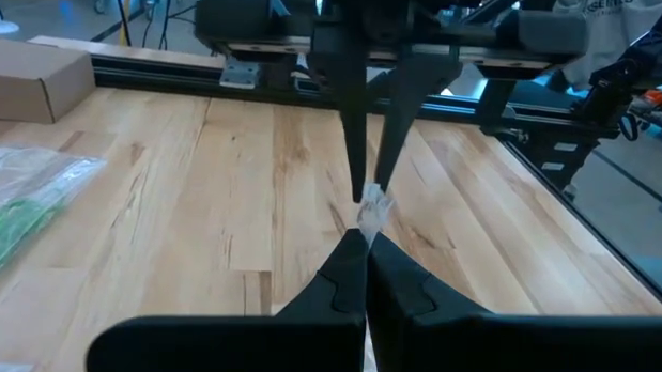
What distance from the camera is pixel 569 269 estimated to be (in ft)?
1.104

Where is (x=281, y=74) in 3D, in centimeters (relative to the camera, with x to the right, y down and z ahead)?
(-7.3, -16.6, 51.5)

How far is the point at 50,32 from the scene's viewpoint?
2485 mm

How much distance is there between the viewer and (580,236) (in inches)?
15.11

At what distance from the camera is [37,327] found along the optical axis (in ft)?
0.694

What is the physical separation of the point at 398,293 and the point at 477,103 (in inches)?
24.28

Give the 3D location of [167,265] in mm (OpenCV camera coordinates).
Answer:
(-126, 61, 264)

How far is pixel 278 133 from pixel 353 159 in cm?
29.3

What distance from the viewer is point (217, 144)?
1.349ft

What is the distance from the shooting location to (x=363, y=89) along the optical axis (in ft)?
0.571

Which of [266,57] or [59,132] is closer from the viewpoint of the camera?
[266,57]

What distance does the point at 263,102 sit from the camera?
0.523m

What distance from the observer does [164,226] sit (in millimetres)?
296

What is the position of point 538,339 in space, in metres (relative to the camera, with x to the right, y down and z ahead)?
(0.020, 0.015, 0.034)

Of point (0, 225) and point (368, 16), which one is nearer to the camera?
point (368, 16)

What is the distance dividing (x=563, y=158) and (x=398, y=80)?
0.627m

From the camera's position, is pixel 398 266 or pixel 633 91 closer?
pixel 398 266

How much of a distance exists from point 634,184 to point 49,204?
2.855 meters

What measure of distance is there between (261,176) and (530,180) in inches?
14.24

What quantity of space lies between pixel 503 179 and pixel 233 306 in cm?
38.2

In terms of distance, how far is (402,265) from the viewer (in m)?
0.077

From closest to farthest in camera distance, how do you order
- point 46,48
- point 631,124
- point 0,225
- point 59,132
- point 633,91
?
point 0,225
point 59,132
point 46,48
point 633,91
point 631,124

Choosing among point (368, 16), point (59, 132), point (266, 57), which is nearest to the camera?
point (368, 16)
